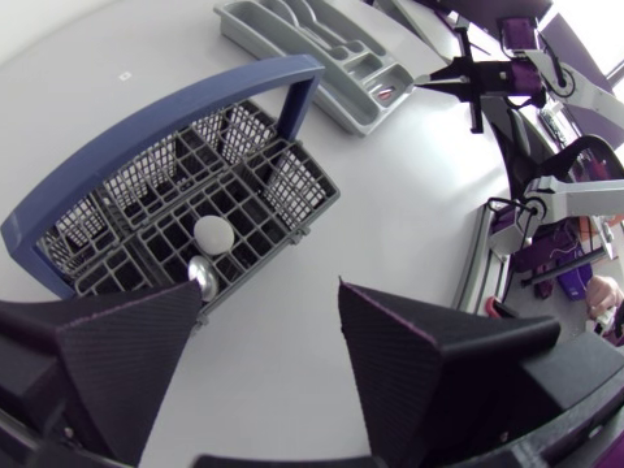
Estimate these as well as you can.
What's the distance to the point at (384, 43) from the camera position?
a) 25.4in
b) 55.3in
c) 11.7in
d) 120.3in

a)

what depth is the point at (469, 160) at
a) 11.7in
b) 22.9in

b)

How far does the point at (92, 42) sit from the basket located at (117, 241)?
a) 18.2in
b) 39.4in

a)

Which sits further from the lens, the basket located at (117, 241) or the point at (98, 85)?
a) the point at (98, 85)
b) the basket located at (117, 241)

a)

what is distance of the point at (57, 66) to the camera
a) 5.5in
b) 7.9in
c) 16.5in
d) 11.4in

d)

